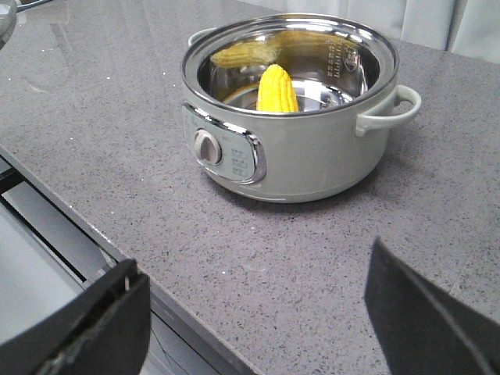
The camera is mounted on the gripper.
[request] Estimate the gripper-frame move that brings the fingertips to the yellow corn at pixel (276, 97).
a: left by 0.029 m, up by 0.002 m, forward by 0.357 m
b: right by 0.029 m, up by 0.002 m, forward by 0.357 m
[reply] b
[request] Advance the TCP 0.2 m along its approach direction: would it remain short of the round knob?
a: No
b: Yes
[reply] b
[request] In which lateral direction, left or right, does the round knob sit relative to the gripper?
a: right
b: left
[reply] b
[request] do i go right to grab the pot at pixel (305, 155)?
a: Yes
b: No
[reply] a
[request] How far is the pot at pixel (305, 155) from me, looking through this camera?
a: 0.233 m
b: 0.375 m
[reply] b
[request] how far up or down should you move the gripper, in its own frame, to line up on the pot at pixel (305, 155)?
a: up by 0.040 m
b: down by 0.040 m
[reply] b
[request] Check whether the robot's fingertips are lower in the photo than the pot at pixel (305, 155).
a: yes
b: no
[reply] a
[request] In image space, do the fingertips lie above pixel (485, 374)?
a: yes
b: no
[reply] a
